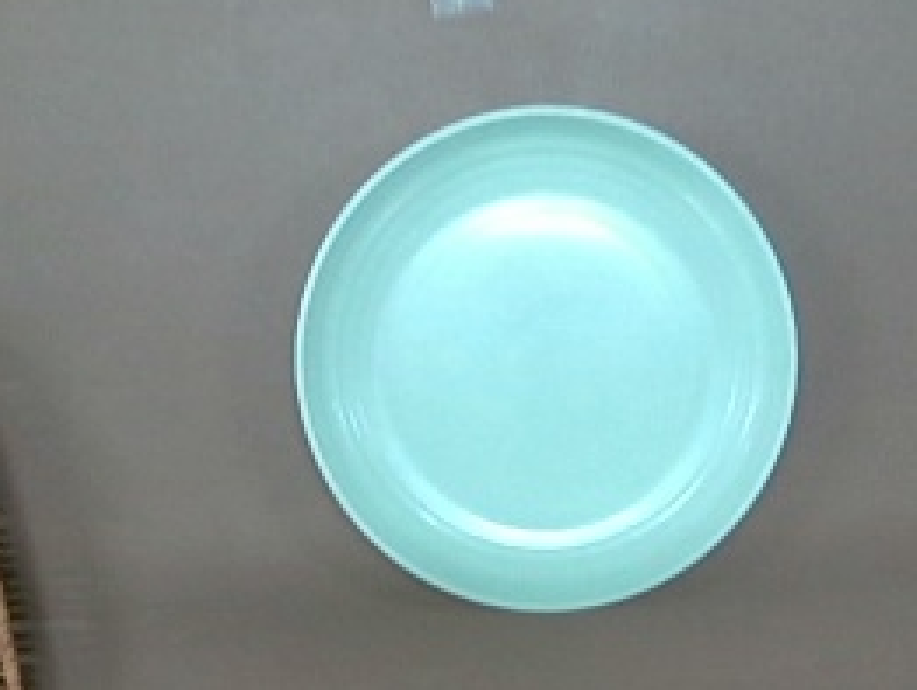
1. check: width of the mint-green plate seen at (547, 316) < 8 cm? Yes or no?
no
